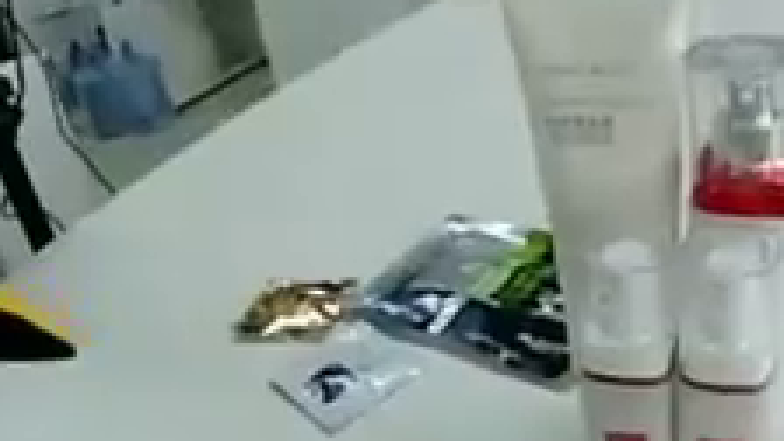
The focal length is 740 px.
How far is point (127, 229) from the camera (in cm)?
58.9
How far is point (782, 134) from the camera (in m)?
0.211
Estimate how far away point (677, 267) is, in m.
0.213
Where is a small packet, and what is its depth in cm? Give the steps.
Location: (351, 376)
Edge pixels: (302, 407), (388, 346)
Apparent size = √((388 - 302)² + (407 - 346)²) = 105 px
Physical size ≈ 5.6 cm
Depth = focal length × physical size / apparent size = 740 × 5.6 / 105 = 39.5 cm
